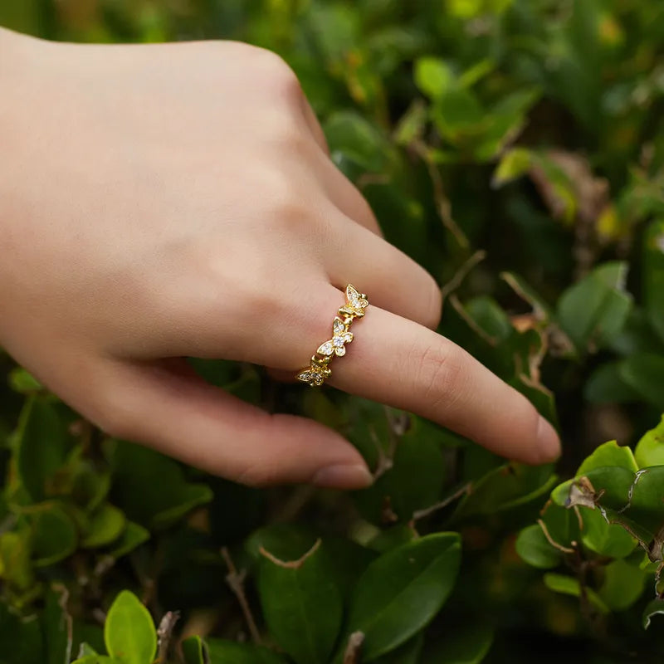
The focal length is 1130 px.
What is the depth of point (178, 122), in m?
0.257
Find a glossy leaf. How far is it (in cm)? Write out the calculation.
Pixel: (40, 446)
Edges: (37, 500), (42, 397)
Span in the image = √((42 - 37)² + (500 - 397)²) = 103 px
True span ≈ 2.4 cm
Depth = focal length · true span / span in the image = 1130 · 2.4 / 103 = 26.3 cm
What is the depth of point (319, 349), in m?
0.238
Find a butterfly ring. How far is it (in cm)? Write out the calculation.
Pixel: (337, 339)
Edges: (310, 384), (361, 293)
Span in the image = √((361 - 310)² + (384 - 293)²) = 104 px
True span ≈ 2.2 cm
Depth = focal length · true span / span in the image = 1130 · 2.2 / 104 = 23.9 cm
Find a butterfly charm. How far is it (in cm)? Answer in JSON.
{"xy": [336, 339], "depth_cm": 23.7}
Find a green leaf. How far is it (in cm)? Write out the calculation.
Pixel: (403, 591)
Edges: (362, 651), (455, 533)
Span in the image = √((455 - 362)² + (651 - 533)²) = 150 px
True span ≈ 3.1 cm
Depth = focal length · true span / span in the image = 1130 · 3.1 / 150 = 23.4 cm
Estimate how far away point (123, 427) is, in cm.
25.3
